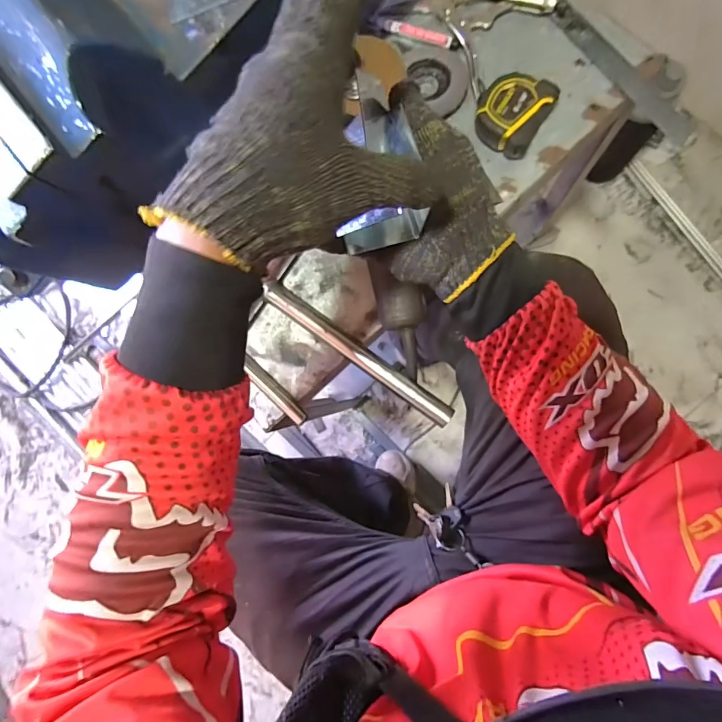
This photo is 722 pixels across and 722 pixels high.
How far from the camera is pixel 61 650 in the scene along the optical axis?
0.192 metres

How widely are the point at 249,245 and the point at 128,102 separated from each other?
233 millimetres

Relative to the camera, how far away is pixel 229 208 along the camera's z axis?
182 mm

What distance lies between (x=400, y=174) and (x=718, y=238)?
1.040 metres

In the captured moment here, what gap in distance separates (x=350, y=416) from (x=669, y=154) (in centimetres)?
93.2

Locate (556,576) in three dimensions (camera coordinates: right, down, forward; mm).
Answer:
(173, 191, 363)

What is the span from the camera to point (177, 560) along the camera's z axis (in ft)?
0.695

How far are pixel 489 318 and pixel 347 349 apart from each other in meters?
0.202

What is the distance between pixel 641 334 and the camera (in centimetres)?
90.8

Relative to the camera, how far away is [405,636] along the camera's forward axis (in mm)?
363

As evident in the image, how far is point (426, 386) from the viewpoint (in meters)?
0.993

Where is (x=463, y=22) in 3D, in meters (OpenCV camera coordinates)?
(0.117, -0.388, 0.470)

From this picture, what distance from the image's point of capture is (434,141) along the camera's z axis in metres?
0.277

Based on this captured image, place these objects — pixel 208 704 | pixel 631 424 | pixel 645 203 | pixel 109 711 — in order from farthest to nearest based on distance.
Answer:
1. pixel 645 203
2. pixel 631 424
3. pixel 208 704
4. pixel 109 711

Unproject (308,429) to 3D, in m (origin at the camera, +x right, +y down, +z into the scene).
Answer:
(-0.134, 0.173, 1.037)

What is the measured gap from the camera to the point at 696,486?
0.859 feet

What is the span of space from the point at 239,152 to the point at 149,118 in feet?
0.705

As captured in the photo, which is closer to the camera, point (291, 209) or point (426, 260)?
point (291, 209)

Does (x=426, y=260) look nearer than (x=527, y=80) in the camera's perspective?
Yes

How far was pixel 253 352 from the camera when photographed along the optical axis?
0.505 metres

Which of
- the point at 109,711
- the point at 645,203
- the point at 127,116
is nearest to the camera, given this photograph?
the point at 109,711

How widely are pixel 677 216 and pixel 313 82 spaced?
1068mm

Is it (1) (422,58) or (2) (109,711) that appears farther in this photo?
(1) (422,58)
